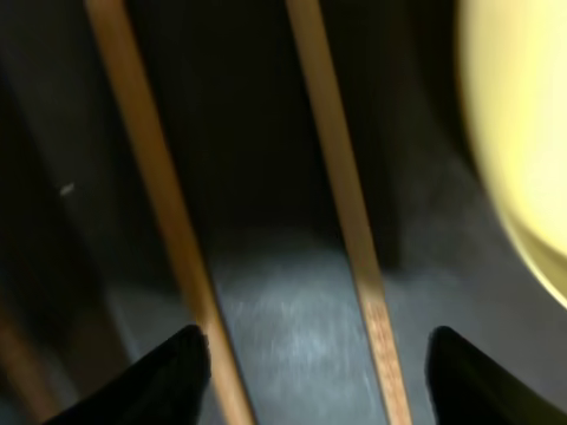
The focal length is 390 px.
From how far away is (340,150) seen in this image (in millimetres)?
100

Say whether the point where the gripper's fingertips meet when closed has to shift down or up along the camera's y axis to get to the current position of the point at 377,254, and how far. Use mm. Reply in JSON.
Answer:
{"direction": "up", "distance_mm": 22}

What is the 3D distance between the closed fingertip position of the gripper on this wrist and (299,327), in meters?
0.019

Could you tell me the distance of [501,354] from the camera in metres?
0.119

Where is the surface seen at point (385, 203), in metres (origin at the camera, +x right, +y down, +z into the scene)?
(0.028, -0.002, 0.105)

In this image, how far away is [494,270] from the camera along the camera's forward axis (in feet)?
0.365

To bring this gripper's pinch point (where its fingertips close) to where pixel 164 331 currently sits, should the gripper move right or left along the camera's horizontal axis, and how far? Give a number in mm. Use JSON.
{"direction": "left", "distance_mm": 40}

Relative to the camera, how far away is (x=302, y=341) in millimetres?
115

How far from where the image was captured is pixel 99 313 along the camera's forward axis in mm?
110

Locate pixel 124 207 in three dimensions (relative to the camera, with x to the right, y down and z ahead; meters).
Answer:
(-0.041, -0.001, 0.103)

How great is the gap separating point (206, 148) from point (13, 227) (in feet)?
0.175

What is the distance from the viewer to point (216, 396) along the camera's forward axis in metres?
0.119

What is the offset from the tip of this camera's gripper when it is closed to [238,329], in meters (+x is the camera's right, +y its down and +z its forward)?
(-0.019, 0.001, 0.019)

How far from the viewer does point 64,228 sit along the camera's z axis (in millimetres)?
104

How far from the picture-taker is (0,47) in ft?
0.302

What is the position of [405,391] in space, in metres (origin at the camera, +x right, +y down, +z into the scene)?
(0.040, 0.058, 0.122)

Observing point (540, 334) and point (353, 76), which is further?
point (540, 334)

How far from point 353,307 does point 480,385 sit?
0.169ft

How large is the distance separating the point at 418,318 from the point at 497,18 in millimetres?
84

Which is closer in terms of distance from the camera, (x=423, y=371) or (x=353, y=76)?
(x=353, y=76)

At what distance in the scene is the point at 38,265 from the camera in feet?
0.347

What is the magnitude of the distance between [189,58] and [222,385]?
93mm

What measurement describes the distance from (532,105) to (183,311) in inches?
4.35

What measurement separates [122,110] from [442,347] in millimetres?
93
